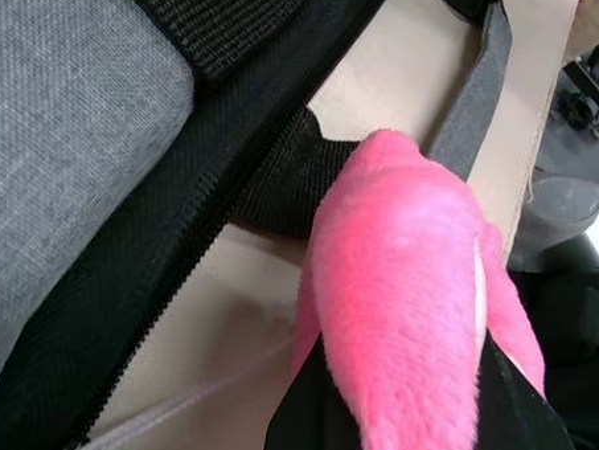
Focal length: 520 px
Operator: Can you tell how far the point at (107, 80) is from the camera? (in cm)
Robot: 8.4
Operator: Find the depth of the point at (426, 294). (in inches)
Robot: 2.4
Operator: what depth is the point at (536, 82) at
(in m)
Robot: 0.215
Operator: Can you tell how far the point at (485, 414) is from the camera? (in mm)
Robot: 57
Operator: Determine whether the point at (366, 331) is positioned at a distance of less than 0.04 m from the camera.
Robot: no
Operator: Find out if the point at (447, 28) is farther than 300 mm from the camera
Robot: no
